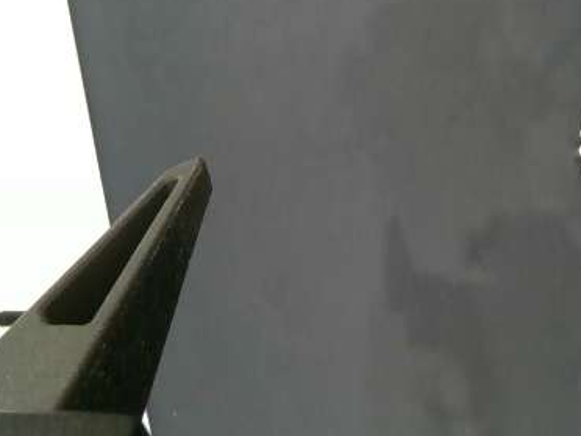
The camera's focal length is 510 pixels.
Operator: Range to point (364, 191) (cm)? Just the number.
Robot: 34.5
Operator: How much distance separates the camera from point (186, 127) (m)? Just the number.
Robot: 0.400
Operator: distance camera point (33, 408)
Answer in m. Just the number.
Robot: 0.070
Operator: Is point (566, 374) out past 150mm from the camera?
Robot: Yes
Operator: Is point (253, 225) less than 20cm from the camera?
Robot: No
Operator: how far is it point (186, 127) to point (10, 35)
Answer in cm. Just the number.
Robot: 20.1
